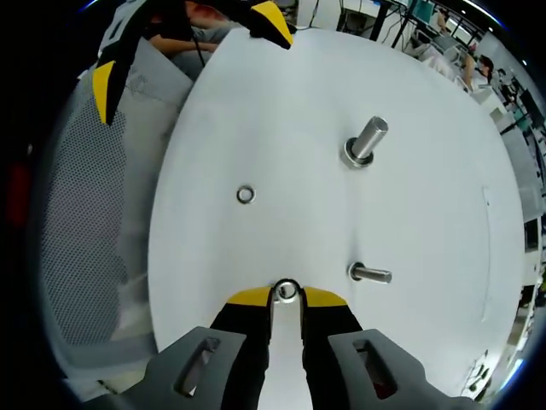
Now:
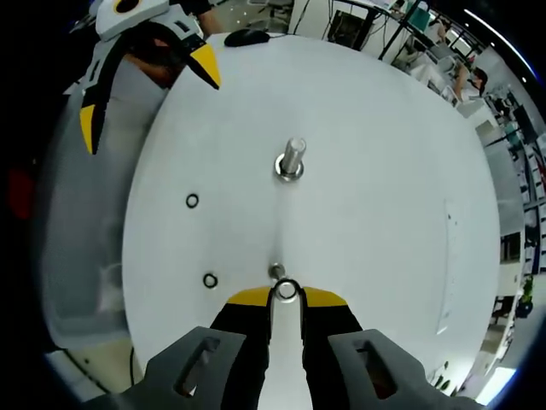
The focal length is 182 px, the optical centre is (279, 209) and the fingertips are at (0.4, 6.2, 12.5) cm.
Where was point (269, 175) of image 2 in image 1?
[336, 161]
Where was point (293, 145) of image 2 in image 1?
[376, 125]
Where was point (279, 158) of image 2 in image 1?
[347, 142]
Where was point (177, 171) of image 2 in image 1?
[222, 161]
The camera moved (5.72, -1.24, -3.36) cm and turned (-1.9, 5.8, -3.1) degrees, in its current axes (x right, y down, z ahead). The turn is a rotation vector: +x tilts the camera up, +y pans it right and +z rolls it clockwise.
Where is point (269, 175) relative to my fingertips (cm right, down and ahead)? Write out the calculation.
In image 1: (336, 161)
Lens distortion: too large to triangulate
Depth by eye ≈ 22.4 cm
Right of the camera = (x - centre x) × depth / focal length = (269 - 279) × 22.4 / 182 = -1.2 cm
Down from the camera = (y - centre y) × depth / focal length = (175 - 209) × 22.4 / 182 = -4.2 cm
Offset = (right, down, depth) - fingertips = (-1.2, -4.2, 22.4) - (0.4, 6.2, 12.5) = (-1.6, -10.4, 9.9) cm
Between the fingers? no
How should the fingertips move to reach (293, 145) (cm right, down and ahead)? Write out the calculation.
In image 1: (376, 125)
Lens distortion: too large to triangulate
Depth by eye ≈ 16.4 cm
Right of the camera ≈ 1.4 cm
Down from the camera ≈ -6.0 cm
Offset = (right, down, depth) - fingertips = (1.4, -6.0, 16.4) - (0.4, 6.2, 12.5) = (1.0, -12.2, 3.9) cm
Between the fingers? no
